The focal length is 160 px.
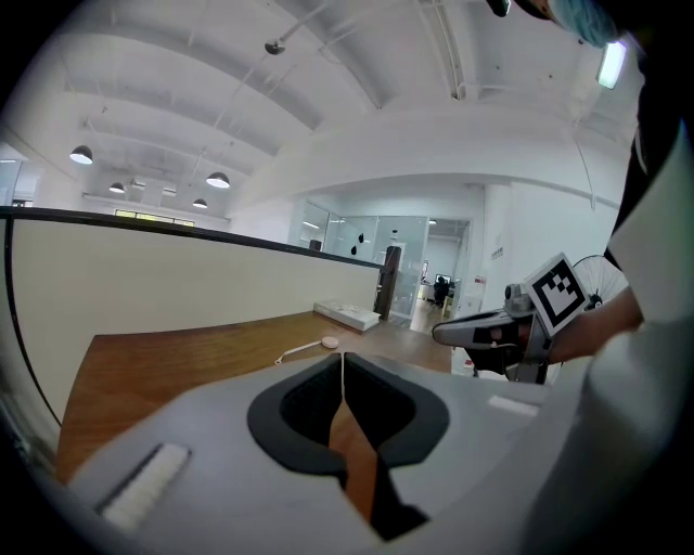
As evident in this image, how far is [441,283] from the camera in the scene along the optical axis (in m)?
4.609

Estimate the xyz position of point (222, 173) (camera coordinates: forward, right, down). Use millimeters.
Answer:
(2723, -2610, -2192)

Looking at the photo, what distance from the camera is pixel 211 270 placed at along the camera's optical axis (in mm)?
388

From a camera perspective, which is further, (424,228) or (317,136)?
(424,228)

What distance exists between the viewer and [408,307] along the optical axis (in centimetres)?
387.7

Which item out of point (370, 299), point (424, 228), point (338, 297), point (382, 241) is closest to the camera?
point (338, 297)

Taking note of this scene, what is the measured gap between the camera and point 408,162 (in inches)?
72.59

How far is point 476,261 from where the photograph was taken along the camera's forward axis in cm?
284.1

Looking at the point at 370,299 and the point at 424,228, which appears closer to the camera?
the point at 370,299

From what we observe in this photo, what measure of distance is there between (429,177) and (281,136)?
346.2cm

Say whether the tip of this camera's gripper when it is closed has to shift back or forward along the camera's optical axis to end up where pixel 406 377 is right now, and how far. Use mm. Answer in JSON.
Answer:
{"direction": "back", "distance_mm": 38}

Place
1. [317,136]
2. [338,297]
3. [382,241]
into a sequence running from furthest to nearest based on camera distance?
[382,241]
[317,136]
[338,297]

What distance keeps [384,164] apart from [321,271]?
2.133 metres

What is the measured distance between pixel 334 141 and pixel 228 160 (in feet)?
10.826

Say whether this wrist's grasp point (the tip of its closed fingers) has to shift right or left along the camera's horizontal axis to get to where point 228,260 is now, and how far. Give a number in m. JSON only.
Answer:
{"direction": "left", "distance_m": 0.348}

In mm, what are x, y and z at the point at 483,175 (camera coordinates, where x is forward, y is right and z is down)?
(1336, 1572, -1130)

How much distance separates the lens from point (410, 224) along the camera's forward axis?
386.6 centimetres

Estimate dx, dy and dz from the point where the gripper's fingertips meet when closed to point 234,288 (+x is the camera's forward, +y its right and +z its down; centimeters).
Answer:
(34.2, -34.5, -1.0)

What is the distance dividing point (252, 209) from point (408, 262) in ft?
15.084

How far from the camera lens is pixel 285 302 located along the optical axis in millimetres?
625

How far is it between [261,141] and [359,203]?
3061 mm

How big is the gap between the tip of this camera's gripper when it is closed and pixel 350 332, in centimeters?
50.3

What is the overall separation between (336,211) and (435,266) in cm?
344.1

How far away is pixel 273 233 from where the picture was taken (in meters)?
3.705

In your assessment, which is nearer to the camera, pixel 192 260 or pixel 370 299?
pixel 192 260

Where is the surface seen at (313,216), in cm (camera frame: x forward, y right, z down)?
(422.2, -79.9, -158.7)

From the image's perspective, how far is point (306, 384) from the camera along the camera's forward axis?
7.2cm
